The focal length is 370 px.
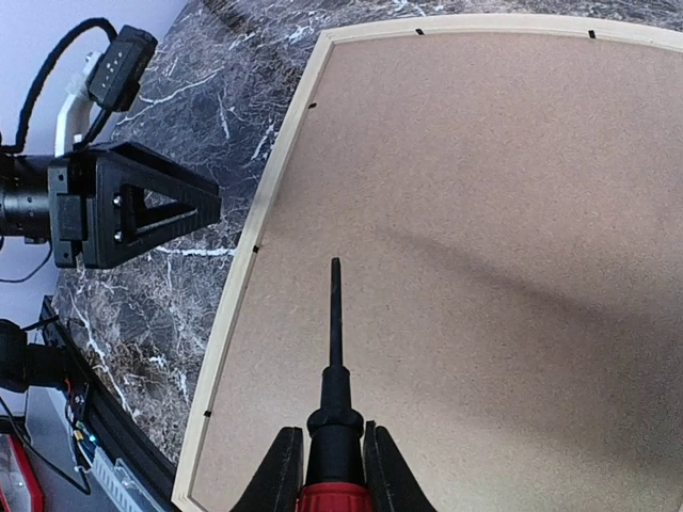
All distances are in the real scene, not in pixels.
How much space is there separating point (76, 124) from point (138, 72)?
0.050 metres

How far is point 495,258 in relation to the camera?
0.657 feet

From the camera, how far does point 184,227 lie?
0.208 m

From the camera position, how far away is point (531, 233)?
0.193 m

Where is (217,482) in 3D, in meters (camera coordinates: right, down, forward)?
(-0.095, 0.188, 0.254)

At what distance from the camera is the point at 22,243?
0.511 meters

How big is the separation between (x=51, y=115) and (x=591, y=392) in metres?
0.785

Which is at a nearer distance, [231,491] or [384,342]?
[384,342]

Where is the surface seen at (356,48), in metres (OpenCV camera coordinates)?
(0.024, -0.193, 0.302)

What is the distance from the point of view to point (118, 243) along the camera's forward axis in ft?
0.615

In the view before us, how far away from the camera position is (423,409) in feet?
0.649

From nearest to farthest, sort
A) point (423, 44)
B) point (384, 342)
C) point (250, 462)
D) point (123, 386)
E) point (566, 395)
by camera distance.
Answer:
1. point (566, 395)
2. point (384, 342)
3. point (250, 462)
4. point (423, 44)
5. point (123, 386)

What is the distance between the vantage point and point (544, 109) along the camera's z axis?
0.203m

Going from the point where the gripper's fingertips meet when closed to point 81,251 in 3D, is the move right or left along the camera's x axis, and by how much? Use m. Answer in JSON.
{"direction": "left", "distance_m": 0.150}

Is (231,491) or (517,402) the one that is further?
(231,491)

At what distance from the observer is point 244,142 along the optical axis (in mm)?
340

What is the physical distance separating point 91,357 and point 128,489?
183 mm

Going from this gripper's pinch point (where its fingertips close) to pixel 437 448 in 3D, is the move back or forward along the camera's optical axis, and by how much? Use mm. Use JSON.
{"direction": "forward", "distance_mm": 93}

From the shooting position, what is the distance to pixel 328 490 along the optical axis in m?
0.062

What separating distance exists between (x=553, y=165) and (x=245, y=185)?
0.822 feet

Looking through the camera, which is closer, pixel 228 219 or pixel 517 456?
pixel 517 456

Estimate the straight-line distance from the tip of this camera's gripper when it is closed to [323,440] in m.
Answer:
0.014

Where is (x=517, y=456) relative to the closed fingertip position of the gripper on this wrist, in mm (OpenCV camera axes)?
(102, 58, 70)

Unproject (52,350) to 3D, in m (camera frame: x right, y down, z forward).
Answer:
(-0.397, 0.134, 0.406)

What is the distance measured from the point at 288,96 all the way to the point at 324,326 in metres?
0.221

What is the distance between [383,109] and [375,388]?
0.204 metres

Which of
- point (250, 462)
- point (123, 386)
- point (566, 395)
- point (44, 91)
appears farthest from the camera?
point (44, 91)
